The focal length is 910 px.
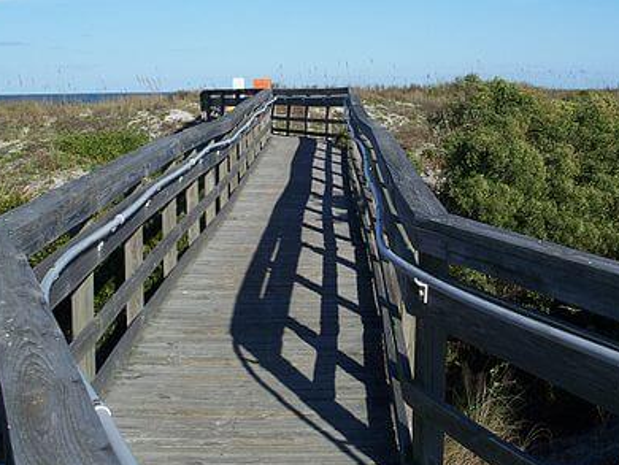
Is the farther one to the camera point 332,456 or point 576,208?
point 576,208

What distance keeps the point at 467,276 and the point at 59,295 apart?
6.08m

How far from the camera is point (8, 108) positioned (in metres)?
30.1

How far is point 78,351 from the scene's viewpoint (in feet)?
14.9

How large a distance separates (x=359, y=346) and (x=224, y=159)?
596 cm

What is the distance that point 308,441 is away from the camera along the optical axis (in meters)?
4.59

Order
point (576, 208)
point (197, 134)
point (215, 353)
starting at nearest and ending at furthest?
point (215, 353), point (197, 134), point (576, 208)

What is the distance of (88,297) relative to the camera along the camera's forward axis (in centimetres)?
474

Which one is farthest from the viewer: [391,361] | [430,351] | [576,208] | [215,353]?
[576,208]

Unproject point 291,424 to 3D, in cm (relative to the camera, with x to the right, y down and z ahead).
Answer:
(-9, 100, 482)

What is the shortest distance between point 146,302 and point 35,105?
25.2 meters

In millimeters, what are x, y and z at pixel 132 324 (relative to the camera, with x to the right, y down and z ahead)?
(-1160, 601, 6041)

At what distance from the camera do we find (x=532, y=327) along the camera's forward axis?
122 inches

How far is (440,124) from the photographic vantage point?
63.7ft

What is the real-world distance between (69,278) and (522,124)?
35.1 ft

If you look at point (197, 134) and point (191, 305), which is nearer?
point (191, 305)

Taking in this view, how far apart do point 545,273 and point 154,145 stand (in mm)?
4581

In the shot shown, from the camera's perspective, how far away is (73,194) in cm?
457

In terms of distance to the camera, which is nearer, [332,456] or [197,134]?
[332,456]

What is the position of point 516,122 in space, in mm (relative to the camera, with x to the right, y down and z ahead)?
(3124, -1650, 13537)

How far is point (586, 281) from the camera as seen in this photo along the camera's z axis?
297cm

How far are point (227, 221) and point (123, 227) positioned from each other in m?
5.25

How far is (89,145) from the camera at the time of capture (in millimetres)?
19075
